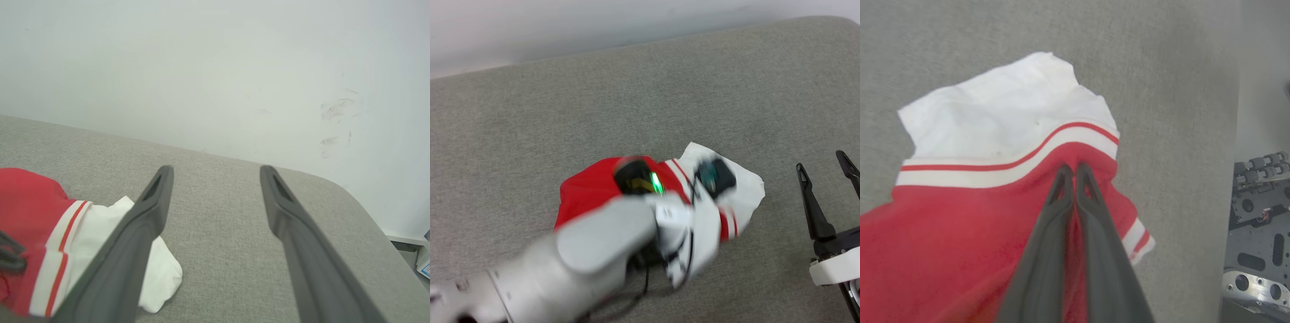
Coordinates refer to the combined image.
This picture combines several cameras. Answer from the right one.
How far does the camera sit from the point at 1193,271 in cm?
17.3

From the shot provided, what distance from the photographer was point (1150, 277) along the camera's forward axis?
0.547ft

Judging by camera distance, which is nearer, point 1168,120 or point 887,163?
point 887,163

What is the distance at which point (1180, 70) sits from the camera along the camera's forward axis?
0.691 ft

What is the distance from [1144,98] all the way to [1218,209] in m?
0.119

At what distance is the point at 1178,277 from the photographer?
17.1cm

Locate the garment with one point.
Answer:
(954, 224)

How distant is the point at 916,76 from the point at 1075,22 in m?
0.153

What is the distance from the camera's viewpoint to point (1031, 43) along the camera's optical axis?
0.660 feet

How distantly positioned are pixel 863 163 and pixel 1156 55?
266 mm

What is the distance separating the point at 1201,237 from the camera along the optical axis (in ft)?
0.590

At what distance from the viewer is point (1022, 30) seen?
0.204 meters

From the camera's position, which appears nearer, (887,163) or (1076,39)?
(887,163)

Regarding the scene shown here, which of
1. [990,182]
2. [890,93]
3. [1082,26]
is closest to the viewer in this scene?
[990,182]

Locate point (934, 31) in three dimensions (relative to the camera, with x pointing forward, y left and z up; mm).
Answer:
(195, 129, 119)

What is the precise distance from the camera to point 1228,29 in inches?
9.10

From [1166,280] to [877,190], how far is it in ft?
0.733

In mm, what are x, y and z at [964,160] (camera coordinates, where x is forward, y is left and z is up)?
(153, 76, 1)
